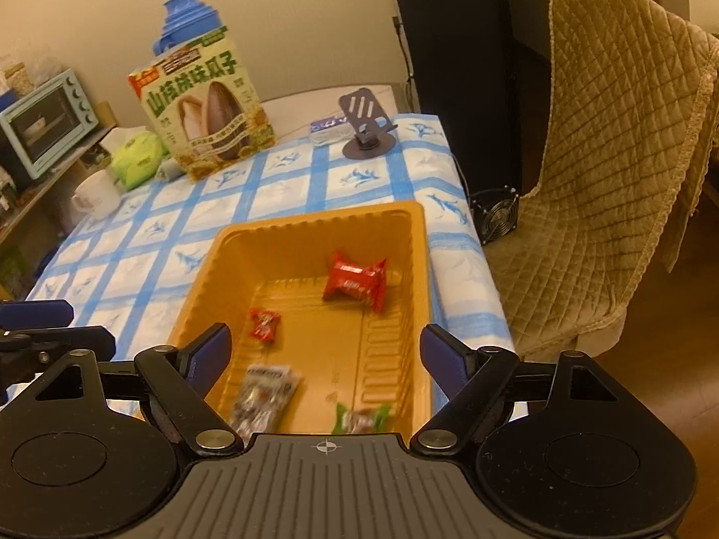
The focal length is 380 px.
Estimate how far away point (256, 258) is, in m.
0.407
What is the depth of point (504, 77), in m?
0.873
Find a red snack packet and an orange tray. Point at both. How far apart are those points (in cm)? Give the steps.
Red snack packet: at (365, 285), depth ≈ 34.2 cm
Orange tray: at (353, 356), depth ≈ 32.0 cm
Offset in the image plane ≈ 6.1 cm
Depth offset = 34.2 − 32.0 = 2.2 cm
Distance = √(offset in the image plane² + depth offset²) = √(6.1² + 2.2²) = 6.5 cm
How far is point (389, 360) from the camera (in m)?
0.305
